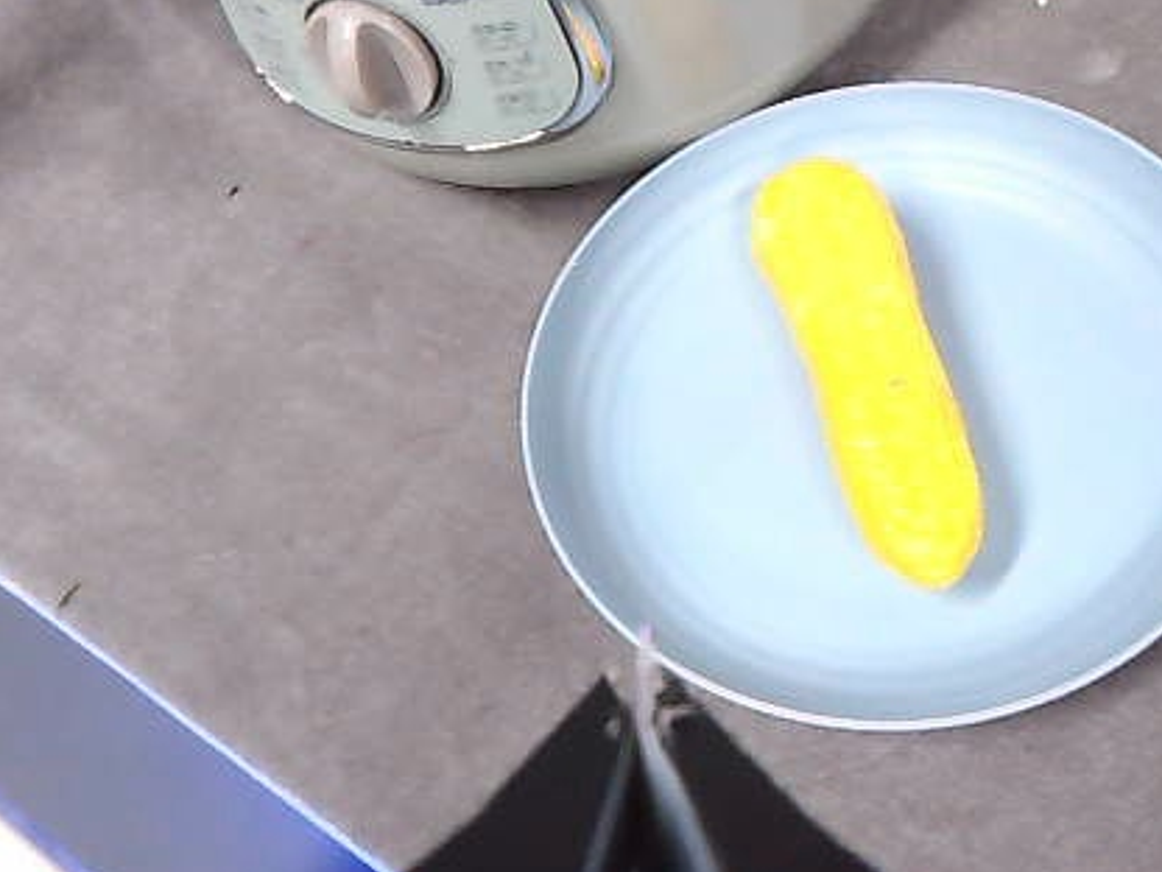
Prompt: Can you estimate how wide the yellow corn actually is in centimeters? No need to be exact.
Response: 3 cm

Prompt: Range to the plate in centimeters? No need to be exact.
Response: 36 cm

